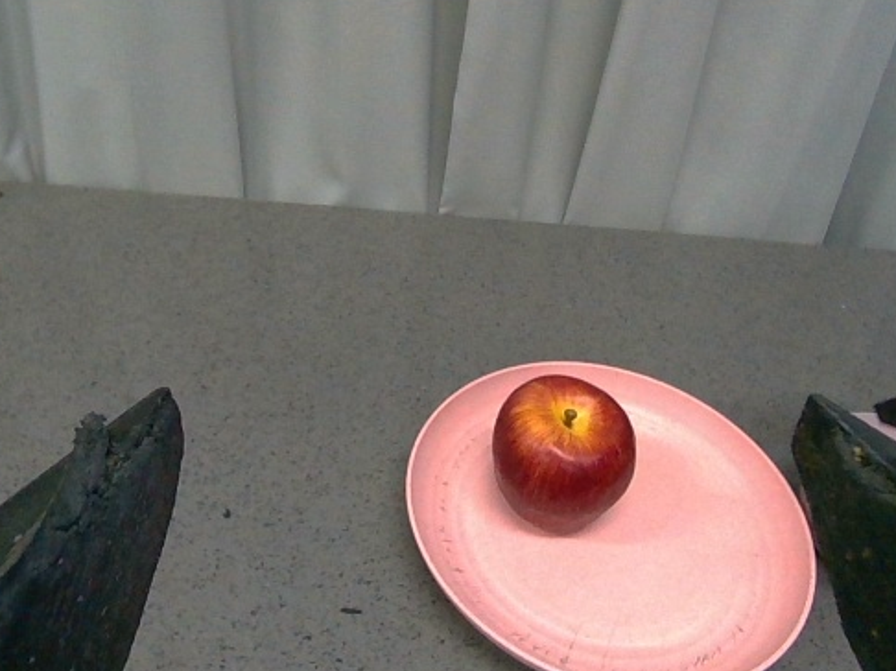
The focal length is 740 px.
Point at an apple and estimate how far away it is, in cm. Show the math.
Position in the image: (563, 454)
Opposite edges: (506, 398), (613, 505)
Size in the image = √((613 − 506)² + (505 − 398)²) = 151 px
Physical size ≈ 8.0 cm
Depth = focal length × physical size / size in the image = 740 × 8.0 / 151 = 39.2 cm
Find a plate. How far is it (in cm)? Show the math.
Position in the image: (655, 568)
Opposite edges: (412, 452), (809, 611)
Size in the image = √((809 − 412)² + (611 − 452)²) = 428 px
Physical size ≈ 22.2 cm
Depth = focal length × physical size / size in the image = 740 × 22.2 / 428 = 38.4 cm
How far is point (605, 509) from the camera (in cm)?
39.8
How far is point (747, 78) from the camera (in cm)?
65.4
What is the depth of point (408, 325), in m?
0.588
